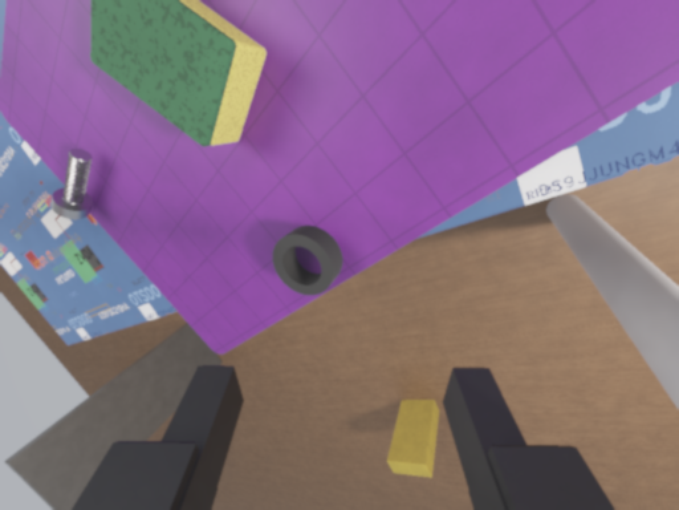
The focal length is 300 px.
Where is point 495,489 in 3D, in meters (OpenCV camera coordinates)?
(0.041, 0.061, 0.077)

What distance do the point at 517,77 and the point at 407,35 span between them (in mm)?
58

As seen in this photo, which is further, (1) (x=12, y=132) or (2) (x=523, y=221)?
(2) (x=523, y=221)

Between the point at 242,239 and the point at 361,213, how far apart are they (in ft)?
0.37

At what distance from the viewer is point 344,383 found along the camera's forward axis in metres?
1.66

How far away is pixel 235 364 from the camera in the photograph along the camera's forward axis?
200.3 centimetres

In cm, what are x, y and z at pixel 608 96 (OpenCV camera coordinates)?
(12.0, -7.1, 13.2)

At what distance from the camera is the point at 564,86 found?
0.14 meters

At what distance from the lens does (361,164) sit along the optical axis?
18.6cm

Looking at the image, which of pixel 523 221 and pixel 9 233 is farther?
pixel 523 221

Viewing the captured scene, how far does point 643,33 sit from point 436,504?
238.2cm

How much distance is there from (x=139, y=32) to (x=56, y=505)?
6.352ft

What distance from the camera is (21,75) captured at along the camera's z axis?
10.61 inches

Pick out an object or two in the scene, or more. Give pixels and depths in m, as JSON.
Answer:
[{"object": "bolt", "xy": [74, 187], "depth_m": 0.278}, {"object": "sponge", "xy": [179, 63], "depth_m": 0.167}]

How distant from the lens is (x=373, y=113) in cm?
17.1

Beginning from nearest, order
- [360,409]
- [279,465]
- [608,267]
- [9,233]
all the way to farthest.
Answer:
[9,233] → [608,267] → [360,409] → [279,465]

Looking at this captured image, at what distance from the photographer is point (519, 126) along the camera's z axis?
148 millimetres

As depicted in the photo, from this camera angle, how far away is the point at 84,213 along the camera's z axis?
0.30 meters
